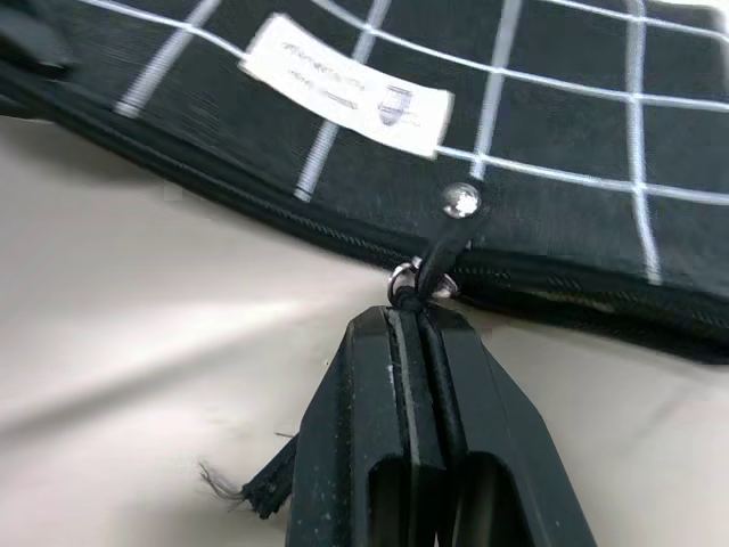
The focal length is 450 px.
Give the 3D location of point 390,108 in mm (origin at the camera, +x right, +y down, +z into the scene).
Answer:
(8, -44, 119)

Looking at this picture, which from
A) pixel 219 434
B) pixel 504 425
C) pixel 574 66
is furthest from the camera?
pixel 574 66

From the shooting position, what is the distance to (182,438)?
0.309ft

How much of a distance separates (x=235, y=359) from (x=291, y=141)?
5.3 cm

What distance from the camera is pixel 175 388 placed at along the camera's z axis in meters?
0.098

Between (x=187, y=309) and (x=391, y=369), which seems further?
(x=187, y=309)

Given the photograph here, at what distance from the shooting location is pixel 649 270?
10.0cm

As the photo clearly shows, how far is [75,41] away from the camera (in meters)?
0.102

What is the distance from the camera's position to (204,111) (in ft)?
0.345

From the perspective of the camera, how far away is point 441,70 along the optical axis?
0.128 meters

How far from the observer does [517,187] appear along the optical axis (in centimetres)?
11.2

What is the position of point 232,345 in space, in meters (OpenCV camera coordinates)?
(-0.029, 0.017, 0.103)

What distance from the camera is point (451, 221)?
9.7 centimetres

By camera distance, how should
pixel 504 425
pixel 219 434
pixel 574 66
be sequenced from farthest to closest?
1. pixel 574 66
2. pixel 219 434
3. pixel 504 425

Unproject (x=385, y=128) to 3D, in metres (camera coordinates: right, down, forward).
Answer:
(0.007, -0.038, 0.117)

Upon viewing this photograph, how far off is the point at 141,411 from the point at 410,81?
0.107m

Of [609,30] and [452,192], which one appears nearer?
[452,192]

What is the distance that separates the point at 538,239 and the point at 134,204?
0.098 meters

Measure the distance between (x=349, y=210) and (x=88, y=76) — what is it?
0.066 meters

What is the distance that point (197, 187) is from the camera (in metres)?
0.103

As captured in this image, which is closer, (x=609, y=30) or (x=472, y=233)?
(x=472, y=233)

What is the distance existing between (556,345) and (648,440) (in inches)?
1.21

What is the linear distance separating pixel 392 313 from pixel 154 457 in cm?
5.9
